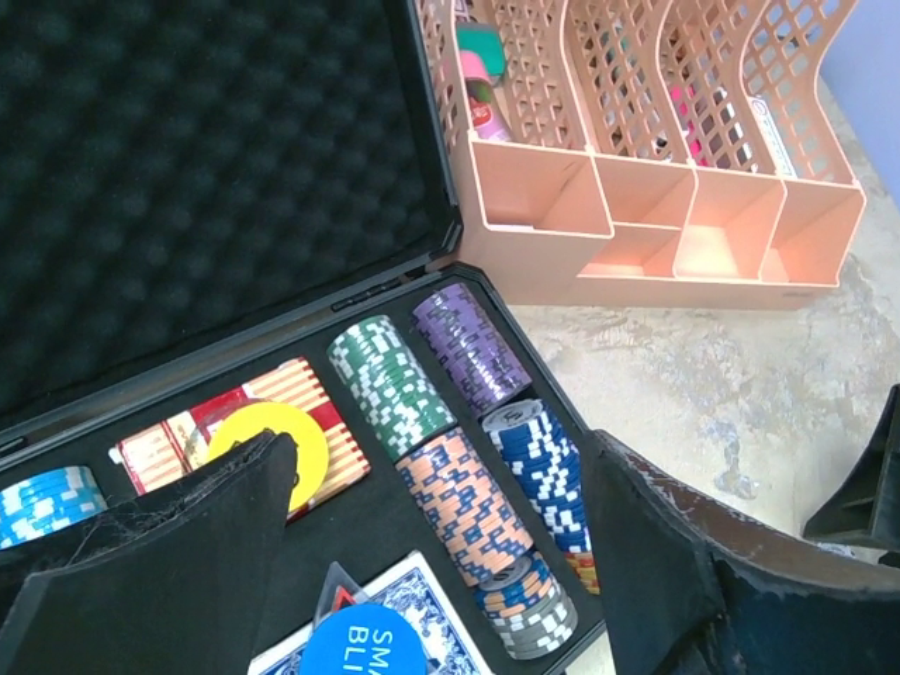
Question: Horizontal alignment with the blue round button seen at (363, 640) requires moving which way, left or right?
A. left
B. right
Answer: A

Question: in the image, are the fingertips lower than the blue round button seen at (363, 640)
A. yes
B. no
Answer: B

